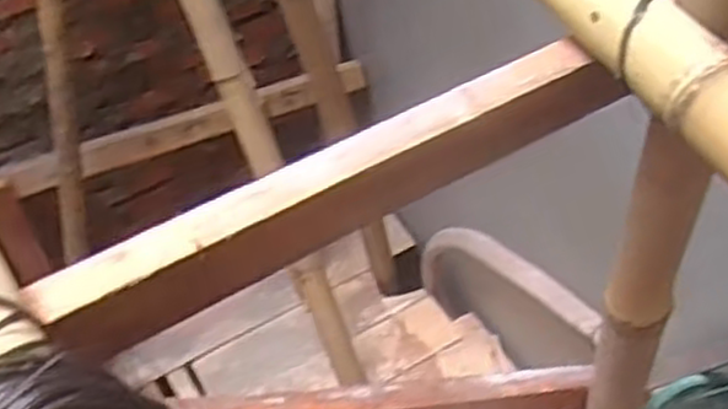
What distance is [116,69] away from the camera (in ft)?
5.926

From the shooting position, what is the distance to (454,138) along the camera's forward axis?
622mm

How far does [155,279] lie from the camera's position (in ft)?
1.852

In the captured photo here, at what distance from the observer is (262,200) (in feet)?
1.938

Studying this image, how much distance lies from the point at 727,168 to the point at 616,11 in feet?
0.445

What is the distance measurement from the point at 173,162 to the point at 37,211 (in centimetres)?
30.2

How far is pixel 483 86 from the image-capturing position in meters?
0.617

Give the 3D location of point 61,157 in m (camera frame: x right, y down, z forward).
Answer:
(-0.543, -0.089, 1.742)

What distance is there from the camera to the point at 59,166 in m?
1.754

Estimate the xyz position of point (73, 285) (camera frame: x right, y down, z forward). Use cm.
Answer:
(-16.7, 4.7, 55.8)

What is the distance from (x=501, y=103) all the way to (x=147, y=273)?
0.259 m

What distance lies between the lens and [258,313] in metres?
2.076

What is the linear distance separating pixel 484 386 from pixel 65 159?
1.074m

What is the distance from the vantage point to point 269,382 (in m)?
1.996

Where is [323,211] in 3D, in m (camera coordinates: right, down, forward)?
(-0.024, 0.004, 0.603)

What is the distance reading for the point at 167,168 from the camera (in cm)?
203.1
